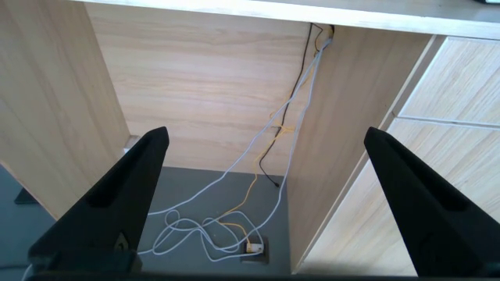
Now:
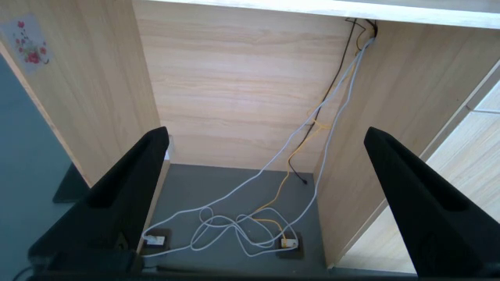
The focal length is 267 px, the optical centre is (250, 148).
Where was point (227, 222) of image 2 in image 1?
[193, 226]
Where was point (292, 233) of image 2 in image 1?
[258, 238]
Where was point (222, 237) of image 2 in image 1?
[185, 241]
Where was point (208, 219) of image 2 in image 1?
[173, 222]
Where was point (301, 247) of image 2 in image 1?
[266, 252]
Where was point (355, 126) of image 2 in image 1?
[315, 130]
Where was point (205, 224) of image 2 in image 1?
[169, 227]
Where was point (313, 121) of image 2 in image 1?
[281, 123]
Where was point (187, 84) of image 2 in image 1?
[149, 85]
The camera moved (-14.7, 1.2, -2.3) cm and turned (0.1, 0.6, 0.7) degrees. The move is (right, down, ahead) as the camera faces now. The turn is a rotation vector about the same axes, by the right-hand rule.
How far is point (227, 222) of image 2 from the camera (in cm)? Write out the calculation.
Match in image 1: (193, 226)
Lens distortion: small
Without the rotation = (193, 226) rotated by (-0.1, -0.6, -0.7) degrees = (191, 227)
Disparity in x = 191 - 227 = -36 px
Pixels from centre = 191 - 250 = -59 px
Depth = (focal length * move right - pixels from centre * move ahead) / disparity = (267 * (-14.7) - (-59) * (-2.3)) / (-36) = (-3924.9 - 135.7) / (-36) = -4060.6 / (-36) = 112.8 cm
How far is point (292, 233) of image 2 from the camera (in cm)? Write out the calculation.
Match in image 1: (258, 238)
Lens distortion: small
Without the rotation = (258, 238) rotated by (-0.1, -0.6, -0.7) degrees = (256, 238)
Disparity in x = 256 - 292 = -36 px
Pixels from centre = 256 - 250 = 6 px
Depth = (focal length * move right - pixels from centre * move ahead) / disparity = (267 * (-14.7) - 6 * (-2.3)) / (-36) = (-3924.9 - (-13.8)) / (-36) = -3911.1 / (-36) = 108.6 cm
